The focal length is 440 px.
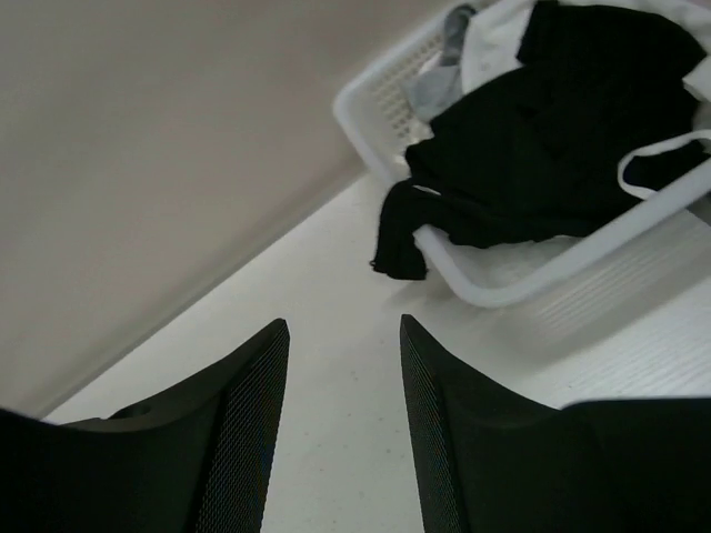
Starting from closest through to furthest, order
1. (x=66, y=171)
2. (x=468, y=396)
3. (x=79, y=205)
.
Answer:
(x=468, y=396) < (x=66, y=171) < (x=79, y=205)

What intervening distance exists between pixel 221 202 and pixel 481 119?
0.334 m

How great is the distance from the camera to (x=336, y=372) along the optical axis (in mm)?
464

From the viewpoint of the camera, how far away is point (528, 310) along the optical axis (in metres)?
0.395

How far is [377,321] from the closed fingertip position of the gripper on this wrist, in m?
0.322

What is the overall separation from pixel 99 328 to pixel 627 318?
2.207 ft

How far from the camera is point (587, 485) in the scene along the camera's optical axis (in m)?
0.035

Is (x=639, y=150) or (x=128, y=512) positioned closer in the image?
(x=128, y=512)

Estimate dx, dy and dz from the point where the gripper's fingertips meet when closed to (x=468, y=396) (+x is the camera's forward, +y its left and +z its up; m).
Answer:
(-0.069, -0.025, -0.004)

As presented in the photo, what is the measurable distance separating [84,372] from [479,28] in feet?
2.400

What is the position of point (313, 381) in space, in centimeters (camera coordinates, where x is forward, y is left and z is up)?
(47.2, 4.7, -12.0)

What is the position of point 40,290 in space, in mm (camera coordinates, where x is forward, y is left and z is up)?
(560, 411, -26)

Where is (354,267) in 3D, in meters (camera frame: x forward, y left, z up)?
(0.520, 0.003, 0.004)

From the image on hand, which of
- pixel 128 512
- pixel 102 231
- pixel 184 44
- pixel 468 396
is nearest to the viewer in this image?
pixel 128 512

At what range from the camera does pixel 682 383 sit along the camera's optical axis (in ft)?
1.031

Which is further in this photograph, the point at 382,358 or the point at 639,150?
the point at 382,358

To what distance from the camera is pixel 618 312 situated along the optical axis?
35.8cm

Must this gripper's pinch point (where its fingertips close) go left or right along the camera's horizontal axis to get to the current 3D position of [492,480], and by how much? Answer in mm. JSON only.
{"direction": "right", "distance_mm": 22}

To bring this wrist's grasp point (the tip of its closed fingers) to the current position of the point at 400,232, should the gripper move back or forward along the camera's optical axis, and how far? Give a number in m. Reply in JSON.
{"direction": "forward", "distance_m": 0.226}

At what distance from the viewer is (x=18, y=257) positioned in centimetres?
51.5

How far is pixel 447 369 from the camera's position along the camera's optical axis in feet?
0.317

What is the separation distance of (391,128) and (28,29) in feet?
1.169

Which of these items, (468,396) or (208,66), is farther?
(208,66)

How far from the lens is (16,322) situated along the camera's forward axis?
58.4 cm

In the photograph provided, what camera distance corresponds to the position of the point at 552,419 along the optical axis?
0.040m

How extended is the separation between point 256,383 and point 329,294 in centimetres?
41.4

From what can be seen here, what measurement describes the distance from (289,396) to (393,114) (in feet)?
1.134
